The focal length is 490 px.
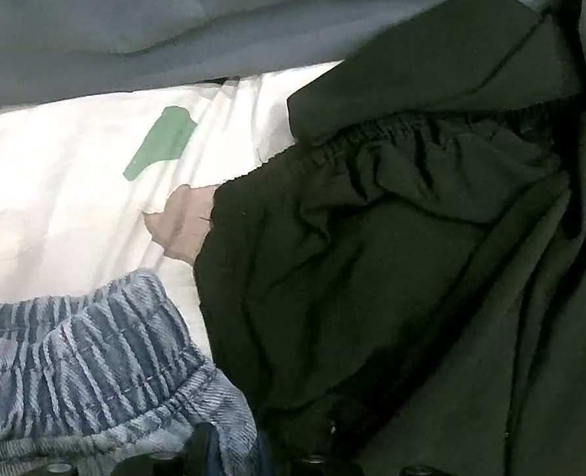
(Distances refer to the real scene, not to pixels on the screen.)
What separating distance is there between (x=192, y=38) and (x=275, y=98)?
0.058 meters

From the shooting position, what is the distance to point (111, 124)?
0.866ft

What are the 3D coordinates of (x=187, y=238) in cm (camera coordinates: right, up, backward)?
(-5.0, 0.0, -22.8)

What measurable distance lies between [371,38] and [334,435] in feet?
0.634

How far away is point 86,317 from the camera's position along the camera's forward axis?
14.0cm

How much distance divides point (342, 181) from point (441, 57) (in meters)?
0.080

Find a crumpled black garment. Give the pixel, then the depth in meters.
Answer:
(444,269), 0.185 meters

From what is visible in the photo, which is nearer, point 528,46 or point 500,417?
point 500,417

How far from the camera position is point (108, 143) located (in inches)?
10.09

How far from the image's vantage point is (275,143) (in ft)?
0.821

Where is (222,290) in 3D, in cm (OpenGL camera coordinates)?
(-3.0, -2.2, -20.7)

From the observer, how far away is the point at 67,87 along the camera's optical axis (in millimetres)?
266

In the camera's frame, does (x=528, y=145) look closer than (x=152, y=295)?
No

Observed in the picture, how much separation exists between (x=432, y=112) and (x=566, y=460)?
0.156m

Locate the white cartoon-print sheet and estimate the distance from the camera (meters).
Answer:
[18,217], 0.225 meters

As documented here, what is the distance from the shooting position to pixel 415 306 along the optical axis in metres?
0.182

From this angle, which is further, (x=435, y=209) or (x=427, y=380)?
(x=435, y=209)

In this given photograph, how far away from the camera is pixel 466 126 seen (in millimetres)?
211

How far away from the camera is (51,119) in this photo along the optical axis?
26.4 centimetres
